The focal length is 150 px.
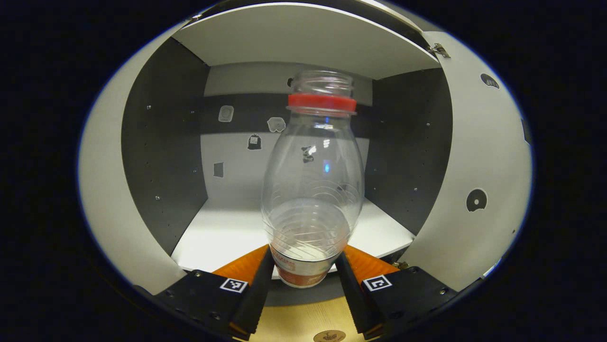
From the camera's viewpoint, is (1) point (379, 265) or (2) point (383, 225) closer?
(1) point (379, 265)

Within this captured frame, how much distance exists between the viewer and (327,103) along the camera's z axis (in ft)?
0.216

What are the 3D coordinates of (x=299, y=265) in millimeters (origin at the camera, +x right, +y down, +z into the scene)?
(-2, 75, 90)

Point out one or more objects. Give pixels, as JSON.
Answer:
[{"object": "clear plastic bottle", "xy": [313, 190]}]

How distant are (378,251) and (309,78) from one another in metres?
0.309

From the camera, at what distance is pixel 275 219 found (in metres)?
0.086

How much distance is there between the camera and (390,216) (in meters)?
0.346

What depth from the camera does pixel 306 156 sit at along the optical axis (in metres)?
0.074

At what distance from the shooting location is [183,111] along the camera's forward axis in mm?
219

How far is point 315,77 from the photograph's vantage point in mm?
61

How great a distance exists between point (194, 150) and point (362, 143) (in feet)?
1.563

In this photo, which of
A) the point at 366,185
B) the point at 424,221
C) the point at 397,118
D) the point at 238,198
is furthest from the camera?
the point at 366,185

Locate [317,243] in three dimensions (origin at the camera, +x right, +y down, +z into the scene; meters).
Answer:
(0.009, 0.049, 0.084)

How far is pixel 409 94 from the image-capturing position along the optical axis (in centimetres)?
24.9

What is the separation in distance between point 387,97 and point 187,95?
509mm

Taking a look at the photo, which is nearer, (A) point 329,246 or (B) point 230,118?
(A) point 329,246

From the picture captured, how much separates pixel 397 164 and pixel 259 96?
1.333ft

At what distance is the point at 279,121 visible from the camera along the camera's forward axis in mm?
373
